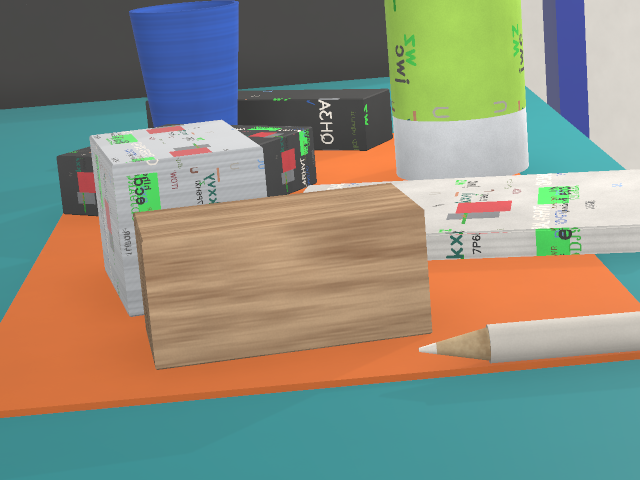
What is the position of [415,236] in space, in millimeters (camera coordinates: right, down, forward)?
(41, -2, 643)

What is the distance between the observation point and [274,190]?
95.5 cm

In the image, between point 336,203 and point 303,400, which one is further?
point 336,203

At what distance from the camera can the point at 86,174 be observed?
94.8cm

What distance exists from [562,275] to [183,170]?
0.622 ft

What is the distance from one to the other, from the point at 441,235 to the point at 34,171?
47.0cm

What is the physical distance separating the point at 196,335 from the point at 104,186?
0.144 meters

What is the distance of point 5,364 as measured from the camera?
2.171ft

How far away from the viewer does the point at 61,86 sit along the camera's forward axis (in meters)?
1.508

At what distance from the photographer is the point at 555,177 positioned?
0.885 m

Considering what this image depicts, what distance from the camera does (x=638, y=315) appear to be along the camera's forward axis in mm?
605

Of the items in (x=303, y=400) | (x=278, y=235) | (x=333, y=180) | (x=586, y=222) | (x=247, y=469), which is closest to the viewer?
(x=247, y=469)

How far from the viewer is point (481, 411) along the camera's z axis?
0.565 meters

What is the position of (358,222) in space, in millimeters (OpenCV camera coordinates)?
(16, -7, 637)

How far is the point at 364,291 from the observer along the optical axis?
2.114 ft

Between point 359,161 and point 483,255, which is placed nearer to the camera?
point 483,255

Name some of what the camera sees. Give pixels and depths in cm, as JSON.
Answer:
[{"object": "block", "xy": [282, 274], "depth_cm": 63.6}]

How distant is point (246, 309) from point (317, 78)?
0.897 m
